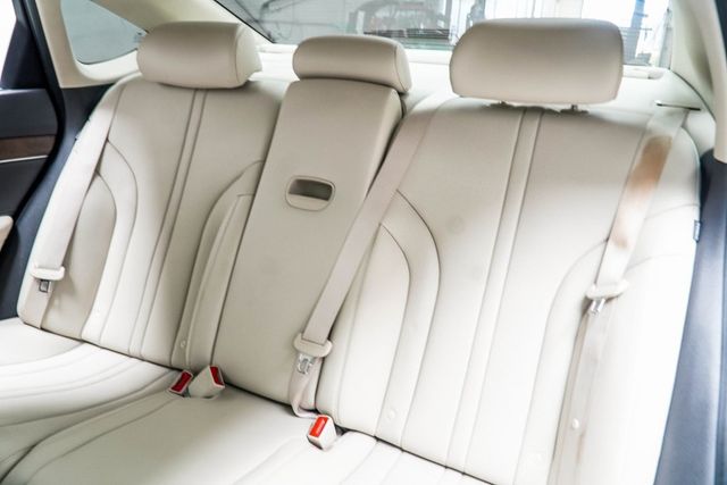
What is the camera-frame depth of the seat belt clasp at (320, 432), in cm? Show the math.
Edges: (331, 417), (313, 445)
Real size across the view: about 5.9 cm
Size in the image = sqrt((331 - 313)^2 + (445 - 417)^2) = 33 px
Focal length: about 560 px
Distance = focal length * real size / size in the image = 560 * 5.9 / 33 = 100.1 cm
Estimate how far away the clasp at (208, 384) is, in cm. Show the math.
Edges: (187, 387), (225, 387)
Real size across the view: about 7.4 cm
Size in the image = 225 - 187 = 38 px
Distance = focal length * real size / size in the image = 560 * 7.4 / 38 = 109.1 cm
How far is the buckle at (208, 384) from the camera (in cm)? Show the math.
Edges: (187, 387), (225, 387)
Real size across the view: about 7.4 cm
Size in the image = 225 - 187 = 38 px
Distance = focal length * real size / size in the image = 560 * 7.4 / 38 = 109.1 cm
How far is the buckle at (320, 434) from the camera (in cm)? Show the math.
Edges: (331, 417), (312, 444)
Real size across the view: about 5.9 cm
Size in the image = sqrt((331 - 312)^2 + (444 - 417)^2) = 33 px
Distance = focal length * real size / size in the image = 560 * 5.9 / 33 = 100.1 cm
